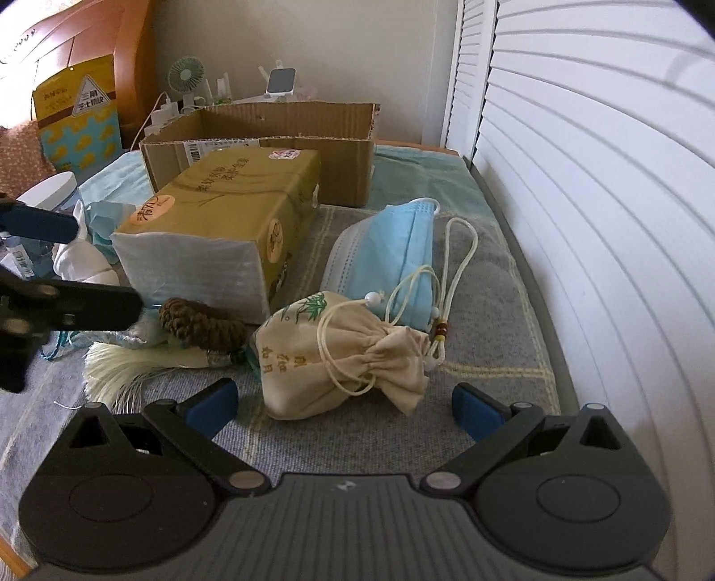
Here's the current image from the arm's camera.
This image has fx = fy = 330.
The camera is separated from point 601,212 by 14.6 cm.
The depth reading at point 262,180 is 18.3 cm.
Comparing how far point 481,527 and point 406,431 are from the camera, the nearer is point 481,527.
